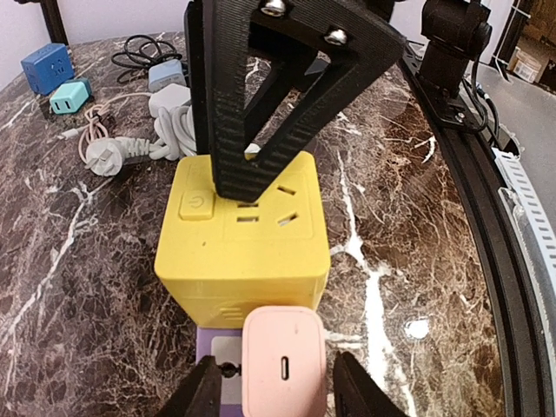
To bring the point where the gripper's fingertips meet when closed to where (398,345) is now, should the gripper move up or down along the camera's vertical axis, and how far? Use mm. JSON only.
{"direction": "down", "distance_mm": 31}

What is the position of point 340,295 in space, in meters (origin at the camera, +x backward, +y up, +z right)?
(-0.183, -0.055, 0.045)

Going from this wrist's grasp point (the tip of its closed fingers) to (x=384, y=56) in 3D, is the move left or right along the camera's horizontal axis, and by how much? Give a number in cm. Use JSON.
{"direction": "right", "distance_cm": 3.3}

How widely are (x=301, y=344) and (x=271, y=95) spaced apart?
0.11 meters

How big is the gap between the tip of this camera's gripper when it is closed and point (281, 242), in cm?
4.4

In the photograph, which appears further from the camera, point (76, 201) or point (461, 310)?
point (76, 201)

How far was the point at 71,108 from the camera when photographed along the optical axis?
0.967 feet

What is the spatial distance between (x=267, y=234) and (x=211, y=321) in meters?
0.05

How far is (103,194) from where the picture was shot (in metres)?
0.23

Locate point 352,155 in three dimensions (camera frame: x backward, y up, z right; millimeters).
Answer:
(-265, 50, 75)

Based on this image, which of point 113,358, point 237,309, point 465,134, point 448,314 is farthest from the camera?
point 465,134

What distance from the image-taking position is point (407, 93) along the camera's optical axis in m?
0.35

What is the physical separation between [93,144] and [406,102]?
13.85 inches

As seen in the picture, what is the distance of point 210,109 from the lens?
0.09 meters

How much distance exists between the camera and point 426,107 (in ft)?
1.08

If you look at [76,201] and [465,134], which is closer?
[76,201]

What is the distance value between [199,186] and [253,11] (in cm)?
6.8

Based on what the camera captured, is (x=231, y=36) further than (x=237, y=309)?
No

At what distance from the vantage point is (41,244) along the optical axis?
0.627ft

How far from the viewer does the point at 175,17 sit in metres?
0.51

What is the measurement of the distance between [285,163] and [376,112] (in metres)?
0.26

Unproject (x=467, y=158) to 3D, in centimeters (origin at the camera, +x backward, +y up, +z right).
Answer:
(-27.6, 5.7, 21.7)

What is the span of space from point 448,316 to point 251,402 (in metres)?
0.16

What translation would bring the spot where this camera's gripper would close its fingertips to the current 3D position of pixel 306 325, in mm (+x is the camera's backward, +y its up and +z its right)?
(0, 16, 9)

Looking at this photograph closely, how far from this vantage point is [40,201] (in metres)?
0.22

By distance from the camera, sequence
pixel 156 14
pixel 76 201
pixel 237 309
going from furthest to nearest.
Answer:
pixel 156 14
pixel 76 201
pixel 237 309

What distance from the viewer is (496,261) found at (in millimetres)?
198
